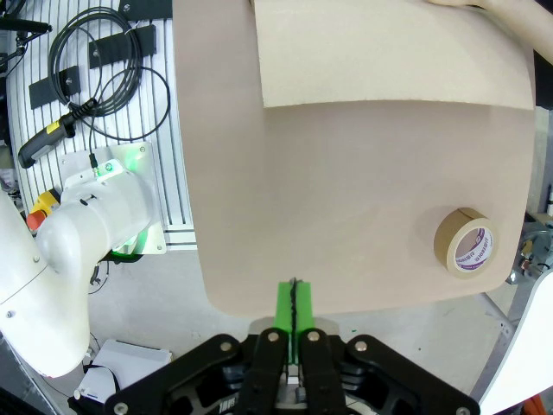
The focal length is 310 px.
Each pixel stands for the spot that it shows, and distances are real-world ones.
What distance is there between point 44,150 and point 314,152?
56.7 centimetres

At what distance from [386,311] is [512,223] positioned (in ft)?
4.219

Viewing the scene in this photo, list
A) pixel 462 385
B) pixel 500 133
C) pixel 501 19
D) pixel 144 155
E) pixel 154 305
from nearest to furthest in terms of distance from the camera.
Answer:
pixel 501 19, pixel 500 133, pixel 144 155, pixel 154 305, pixel 462 385

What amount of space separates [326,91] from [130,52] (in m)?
0.419

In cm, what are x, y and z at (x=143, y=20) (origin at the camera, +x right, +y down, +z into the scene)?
(-25.5, -37.4, 47.0)

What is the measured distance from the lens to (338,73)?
0.280 metres

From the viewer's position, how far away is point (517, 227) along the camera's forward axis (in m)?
0.459

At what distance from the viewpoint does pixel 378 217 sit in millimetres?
456

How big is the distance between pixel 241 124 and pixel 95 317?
1.829 meters

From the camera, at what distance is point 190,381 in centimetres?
8.8

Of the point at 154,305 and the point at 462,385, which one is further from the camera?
the point at 462,385

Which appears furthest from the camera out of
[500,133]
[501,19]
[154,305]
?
[154,305]

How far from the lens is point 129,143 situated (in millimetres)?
559

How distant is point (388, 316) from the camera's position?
5.322 feet

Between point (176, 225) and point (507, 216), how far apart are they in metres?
0.648

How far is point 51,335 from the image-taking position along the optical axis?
0.269 m

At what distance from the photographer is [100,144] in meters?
0.556

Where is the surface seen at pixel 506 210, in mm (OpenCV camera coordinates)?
(415, -9, 449)

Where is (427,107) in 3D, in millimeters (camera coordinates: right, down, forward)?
(220, -158, 397)

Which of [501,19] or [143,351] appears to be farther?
[143,351]

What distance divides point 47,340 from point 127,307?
153.4cm

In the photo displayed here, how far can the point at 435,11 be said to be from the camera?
26.2 centimetres

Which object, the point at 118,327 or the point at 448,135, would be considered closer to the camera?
the point at 448,135
